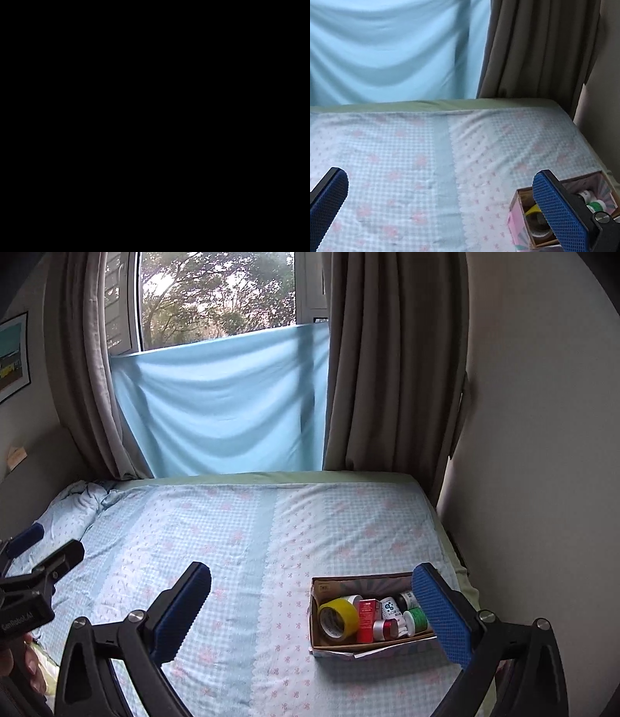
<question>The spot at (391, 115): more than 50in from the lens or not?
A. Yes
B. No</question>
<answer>B.</answer>
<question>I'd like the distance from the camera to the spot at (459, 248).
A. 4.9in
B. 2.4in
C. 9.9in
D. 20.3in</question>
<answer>D.</answer>
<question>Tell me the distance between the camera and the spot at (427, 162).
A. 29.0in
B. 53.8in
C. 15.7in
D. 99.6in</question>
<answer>A.</answer>
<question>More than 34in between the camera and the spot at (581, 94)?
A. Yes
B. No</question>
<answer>A.</answer>
